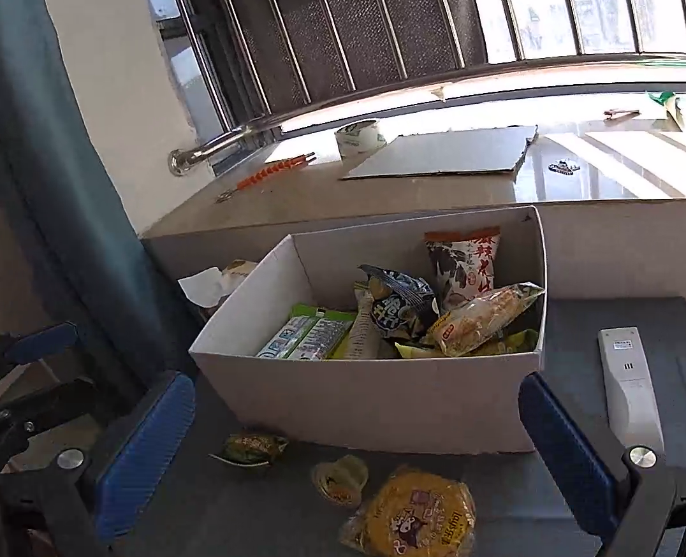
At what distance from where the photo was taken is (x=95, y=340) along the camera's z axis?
27.18 inches

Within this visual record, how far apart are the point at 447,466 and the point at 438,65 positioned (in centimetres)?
74.1

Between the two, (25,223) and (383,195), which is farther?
(25,223)

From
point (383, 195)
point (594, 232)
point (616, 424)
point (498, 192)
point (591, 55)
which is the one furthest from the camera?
point (591, 55)

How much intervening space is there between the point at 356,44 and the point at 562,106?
458 mm

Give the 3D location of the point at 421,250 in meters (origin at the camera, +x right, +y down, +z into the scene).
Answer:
(0.085, -0.030, 0.420)

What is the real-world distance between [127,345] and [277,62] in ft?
2.402

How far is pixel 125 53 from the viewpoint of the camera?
66.0cm

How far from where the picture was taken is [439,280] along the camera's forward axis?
375 mm

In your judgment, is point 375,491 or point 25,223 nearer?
point 375,491

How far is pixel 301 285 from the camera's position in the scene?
1.610 feet

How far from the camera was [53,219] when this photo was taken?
537 millimetres

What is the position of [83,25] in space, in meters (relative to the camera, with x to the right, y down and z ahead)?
(-0.538, -0.508, 0.545)

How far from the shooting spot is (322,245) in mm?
462

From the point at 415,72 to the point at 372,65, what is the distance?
0.328ft

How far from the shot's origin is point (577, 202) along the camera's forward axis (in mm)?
339

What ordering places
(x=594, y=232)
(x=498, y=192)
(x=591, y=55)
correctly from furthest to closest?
(x=591, y=55)
(x=498, y=192)
(x=594, y=232)

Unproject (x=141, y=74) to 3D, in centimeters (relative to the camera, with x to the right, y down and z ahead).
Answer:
(-45.8, -45.1, 71.1)

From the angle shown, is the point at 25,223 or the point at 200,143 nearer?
the point at 25,223

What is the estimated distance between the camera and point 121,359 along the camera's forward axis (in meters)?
0.729

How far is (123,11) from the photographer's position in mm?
627

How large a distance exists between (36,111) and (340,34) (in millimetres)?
642

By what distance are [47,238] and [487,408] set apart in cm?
73.2
